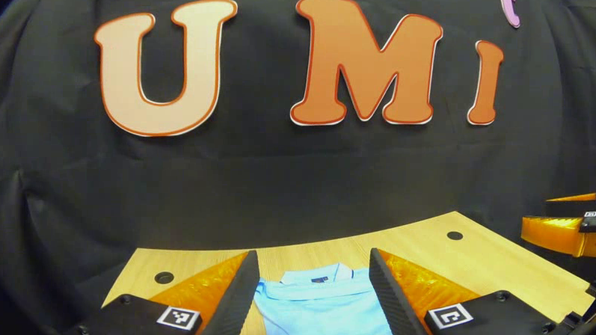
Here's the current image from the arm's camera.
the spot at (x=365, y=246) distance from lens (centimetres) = 65
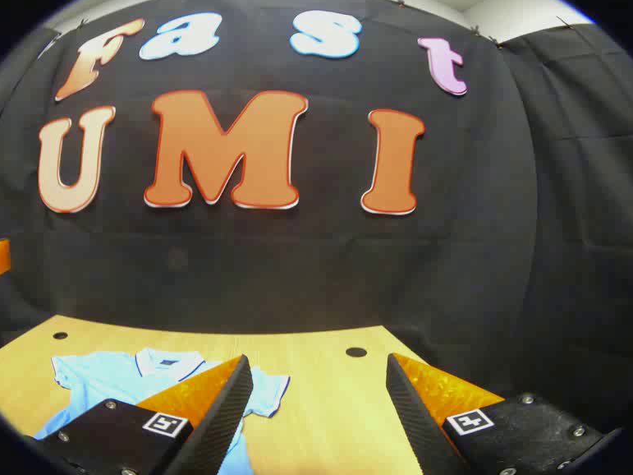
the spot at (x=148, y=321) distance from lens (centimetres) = 58
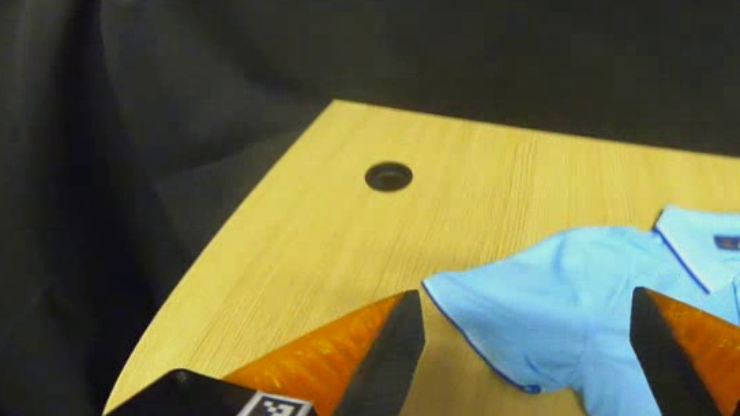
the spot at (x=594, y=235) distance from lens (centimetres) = 39
